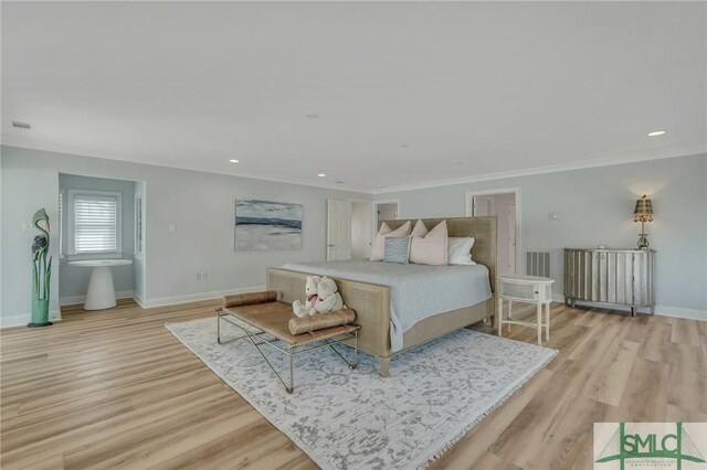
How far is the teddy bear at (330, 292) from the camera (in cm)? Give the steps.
Endpoints: (325, 276), (325, 313)
Physical size ≈ 31.8 cm
Size in the image = 313 − 276 = 37 px
Focal length ≈ 320 px
Depth = focal length × physical size ÷ size in the image = 320 × 31.8 ÷ 37 = 275.0 cm
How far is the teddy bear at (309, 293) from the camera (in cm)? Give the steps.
Endpoints: (313, 275), (300, 317)
Physical size ≈ 38.2 cm
Size in the image = √((313 − 300)² + (317 − 275)²) = 44 px
Depth = focal length × physical size ÷ size in the image = 320 × 38.2 ÷ 44 = 277.8 cm
